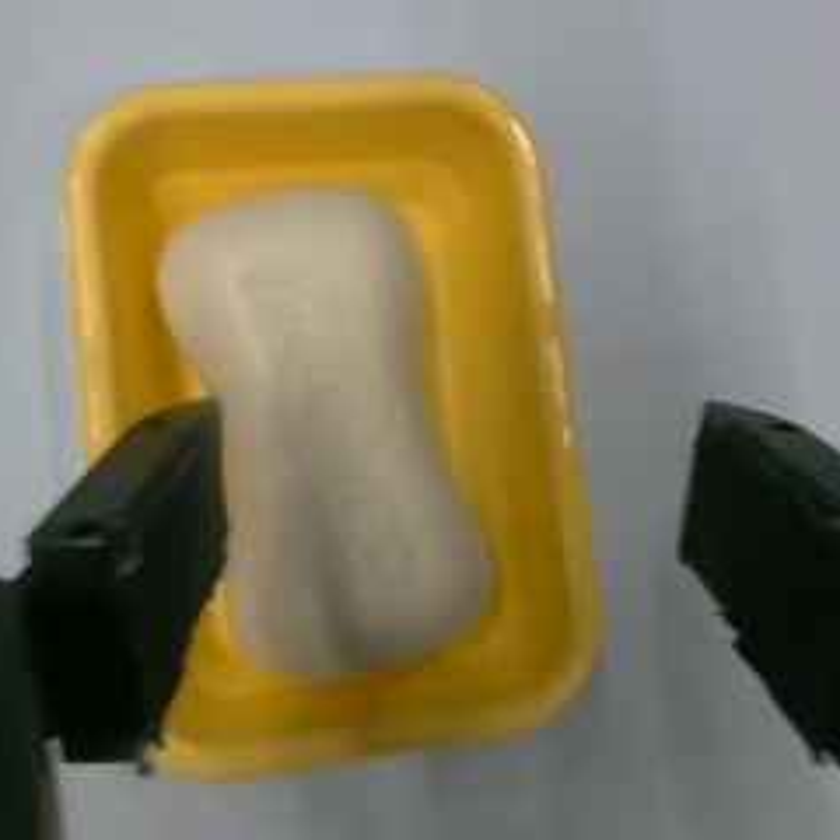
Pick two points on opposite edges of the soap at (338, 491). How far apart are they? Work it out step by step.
True size: about 8.9 cm
Endpoints: (273, 193), (377, 665)
Size in pixels = sqrt((377 - 273)^2 + (665 - 193)^2) = 483 px
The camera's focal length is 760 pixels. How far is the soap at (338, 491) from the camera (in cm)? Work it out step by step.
Depth = focal length * true size / size in pixels = 760 * 8.9 / 483 = 14.0 cm
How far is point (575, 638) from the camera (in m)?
0.14
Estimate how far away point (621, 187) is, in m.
0.19
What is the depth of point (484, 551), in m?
0.14
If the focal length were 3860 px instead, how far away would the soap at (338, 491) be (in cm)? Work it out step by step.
Depth = focal length * true size / size in pixels = 3860 * 8.9 / 483 = 71.1 cm
